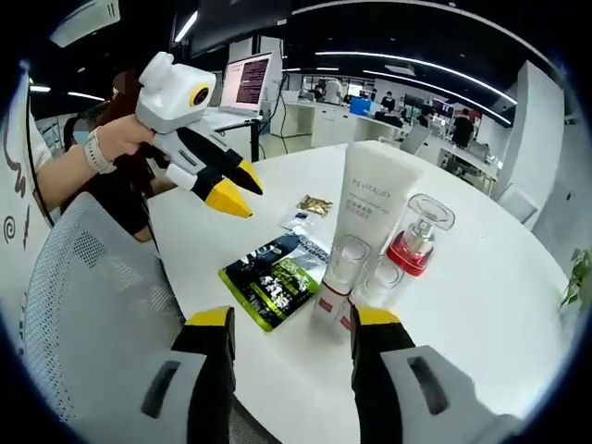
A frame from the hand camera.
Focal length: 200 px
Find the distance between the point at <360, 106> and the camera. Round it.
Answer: Somewhere near 90 inches.
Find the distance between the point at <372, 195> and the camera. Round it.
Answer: Somewhere near 5 inches.
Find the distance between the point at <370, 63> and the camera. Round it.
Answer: Somewhere near 138 inches.
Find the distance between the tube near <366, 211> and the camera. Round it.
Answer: Somewhere near 6 inches.
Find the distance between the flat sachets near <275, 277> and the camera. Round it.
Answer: Somewhere near 10 inches.
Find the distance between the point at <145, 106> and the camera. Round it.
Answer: Somewhere near 5 inches.
